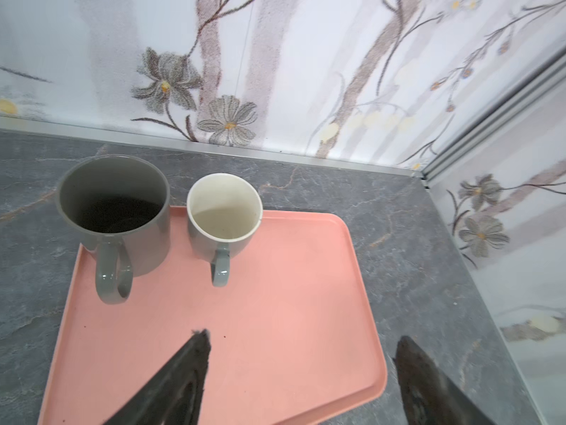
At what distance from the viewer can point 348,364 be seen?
333mm

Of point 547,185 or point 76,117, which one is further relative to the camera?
point 547,185

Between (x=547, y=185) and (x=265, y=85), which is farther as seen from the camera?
(x=547, y=185)

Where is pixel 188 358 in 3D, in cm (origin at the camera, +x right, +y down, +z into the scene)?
(-3.4, 4.9, 8.9)

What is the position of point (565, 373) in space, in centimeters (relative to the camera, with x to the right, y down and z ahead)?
(57.7, 30.8, 43.5)

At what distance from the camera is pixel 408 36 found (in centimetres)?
36.3

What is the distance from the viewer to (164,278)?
306mm

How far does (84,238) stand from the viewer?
8.29 inches

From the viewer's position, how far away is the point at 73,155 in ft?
1.119

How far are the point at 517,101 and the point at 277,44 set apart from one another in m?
0.554

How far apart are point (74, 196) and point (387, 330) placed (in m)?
0.437

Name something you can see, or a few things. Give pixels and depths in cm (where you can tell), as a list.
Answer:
- pink tray (286, 294): 34.9 cm
- dark grey mug (117, 210)
- pale grey mug (212, 239): 24.4 cm

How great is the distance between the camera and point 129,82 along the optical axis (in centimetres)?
35.1

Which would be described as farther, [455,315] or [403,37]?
[455,315]

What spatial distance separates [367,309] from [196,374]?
1.111 ft

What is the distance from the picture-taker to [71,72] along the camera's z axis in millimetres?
329

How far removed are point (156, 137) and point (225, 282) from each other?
29.1 centimetres

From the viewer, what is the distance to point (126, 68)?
33.6 cm
